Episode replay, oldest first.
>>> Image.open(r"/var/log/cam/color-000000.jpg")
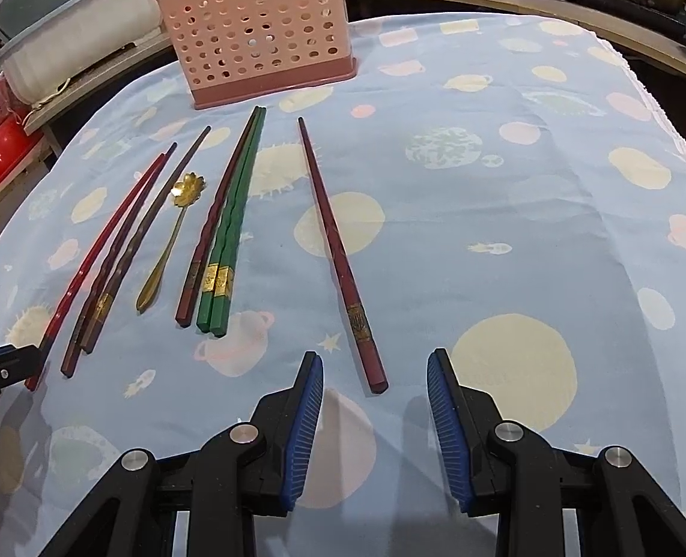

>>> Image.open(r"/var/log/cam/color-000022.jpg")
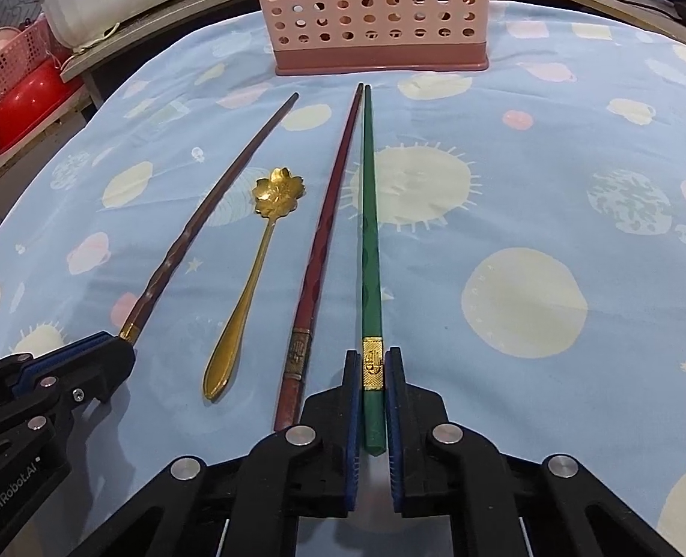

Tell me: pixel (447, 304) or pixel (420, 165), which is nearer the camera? pixel (447, 304)
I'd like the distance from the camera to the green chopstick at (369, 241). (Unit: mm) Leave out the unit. 159
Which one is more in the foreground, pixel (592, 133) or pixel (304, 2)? pixel (592, 133)
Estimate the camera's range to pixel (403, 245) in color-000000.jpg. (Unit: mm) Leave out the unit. 186
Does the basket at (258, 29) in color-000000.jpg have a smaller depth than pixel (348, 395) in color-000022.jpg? no
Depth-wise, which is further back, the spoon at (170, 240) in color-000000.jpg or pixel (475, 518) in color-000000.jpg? spoon at (170, 240) in color-000000.jpg
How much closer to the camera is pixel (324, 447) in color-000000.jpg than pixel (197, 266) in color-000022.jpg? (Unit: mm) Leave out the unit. 43
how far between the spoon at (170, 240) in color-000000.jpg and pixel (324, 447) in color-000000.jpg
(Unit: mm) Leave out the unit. 171
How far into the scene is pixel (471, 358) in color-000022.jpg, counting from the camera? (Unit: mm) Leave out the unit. 124
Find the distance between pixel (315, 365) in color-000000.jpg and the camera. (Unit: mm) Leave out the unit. 115
